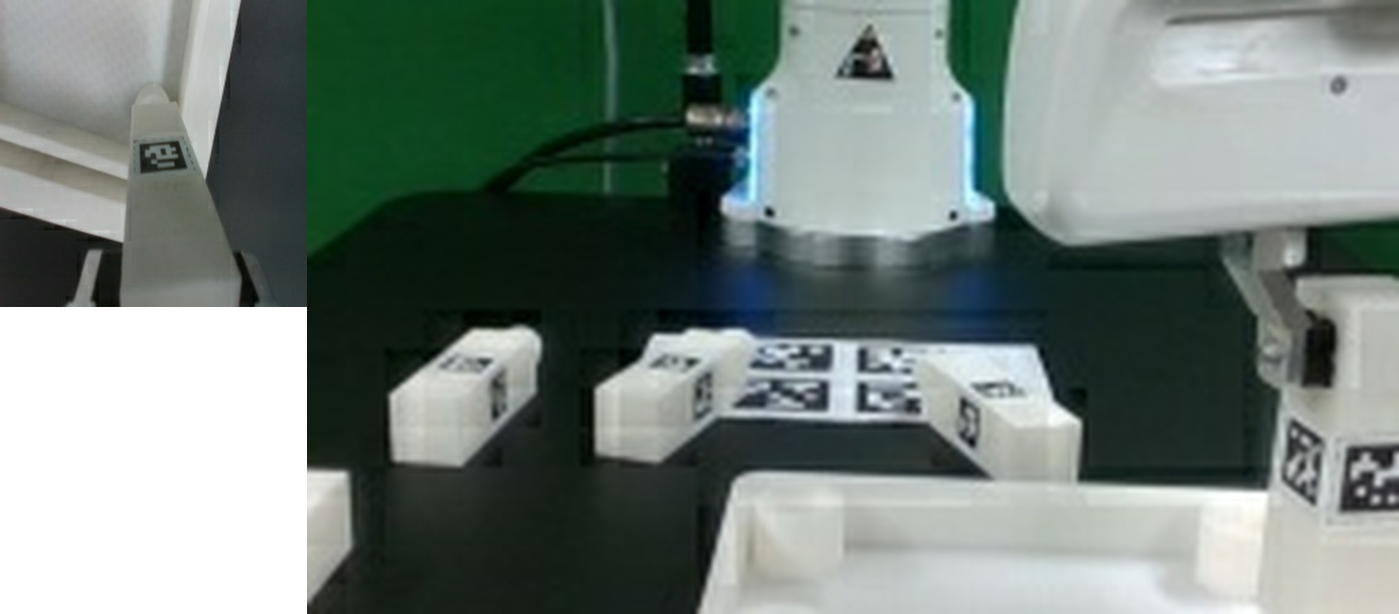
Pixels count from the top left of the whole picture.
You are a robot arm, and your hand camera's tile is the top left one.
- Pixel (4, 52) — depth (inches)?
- Approximately 6.7 inches.
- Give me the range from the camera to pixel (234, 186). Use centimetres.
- It's about 20.8 centimetres away.
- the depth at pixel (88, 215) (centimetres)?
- Looks like 17.3 centimetres.
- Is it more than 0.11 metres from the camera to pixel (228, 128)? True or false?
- True
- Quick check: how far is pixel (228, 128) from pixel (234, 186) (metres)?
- My estimate is 0.035 metres.
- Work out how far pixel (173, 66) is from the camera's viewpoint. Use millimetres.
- Around 180 millimetres.
